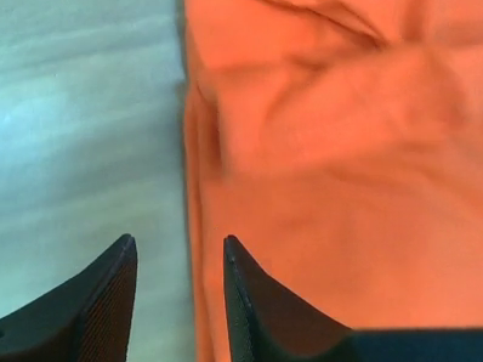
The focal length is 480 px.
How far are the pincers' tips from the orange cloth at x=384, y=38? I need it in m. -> Approximately 0.141 m.
